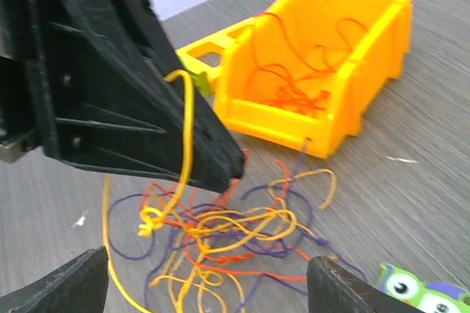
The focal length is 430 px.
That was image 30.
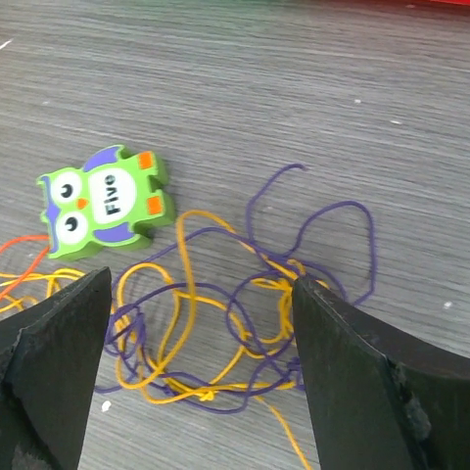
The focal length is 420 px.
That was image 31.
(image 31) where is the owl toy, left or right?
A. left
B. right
A. left
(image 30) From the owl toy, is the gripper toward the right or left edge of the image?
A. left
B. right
A. left
